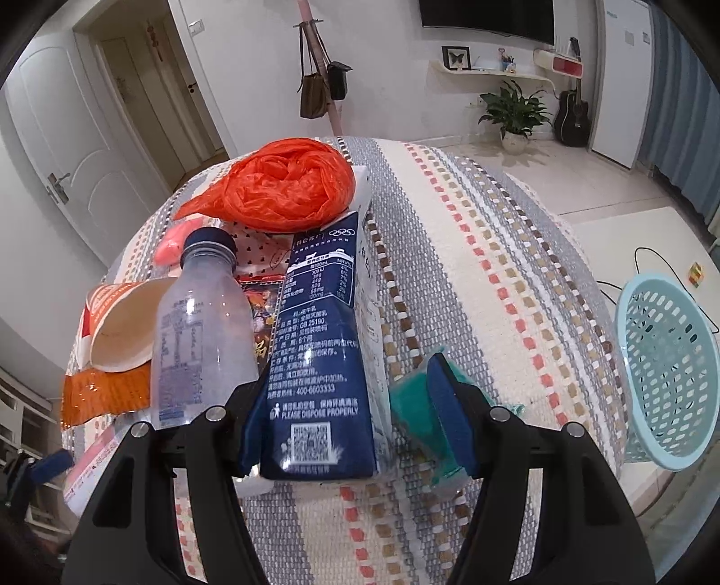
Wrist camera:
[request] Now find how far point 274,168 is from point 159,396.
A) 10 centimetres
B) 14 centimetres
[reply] B
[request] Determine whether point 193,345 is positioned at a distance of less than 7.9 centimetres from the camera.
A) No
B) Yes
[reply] A
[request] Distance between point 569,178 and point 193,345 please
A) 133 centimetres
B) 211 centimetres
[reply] B
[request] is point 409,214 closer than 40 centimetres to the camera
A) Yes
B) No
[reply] A
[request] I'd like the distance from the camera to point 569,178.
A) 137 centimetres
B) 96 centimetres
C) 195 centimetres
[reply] A
